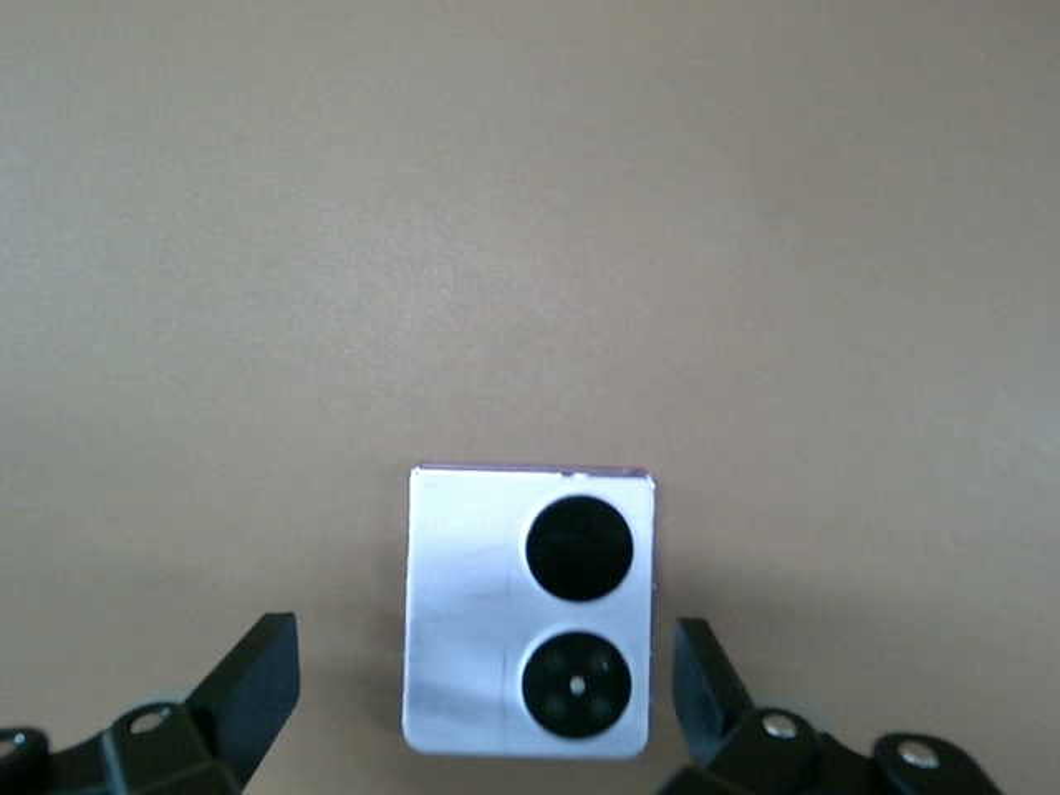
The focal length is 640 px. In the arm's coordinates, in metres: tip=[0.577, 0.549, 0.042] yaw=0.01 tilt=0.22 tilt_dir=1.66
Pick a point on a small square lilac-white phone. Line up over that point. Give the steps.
Small square lilac-white phone: pixel (530, 615)
Spot straight below the gripper: (498, 611)
Error right in the picture ~ 0.010 m
Error up in the picture ~ -0.001 m
Picture right, in the arm's axes = (cos(yaw), sin(yaw)) = (cos(0.01), sin(0.01)) = (1.000, 0.010)
Picture up, in the arm's axes = (-sin(yaw), cos(yaw)) = (-0.010, 1.000)
Move = error right * picture right + error up * picture up = 0.010 * (1.000, 0.010) + (-0.001) * (-0.010, 1.000) = (0.010, -0.001) m
New position = tip + move = (0.577, 0.549) + (0.010, -0.001) = (0.587, 0.548) m
Distance to move = sqrt(0.010**2 + (-0.001)**2) = 0.010 m
Lined up before the move (within 0.02 m)? 0.010 < 0.02, so yes
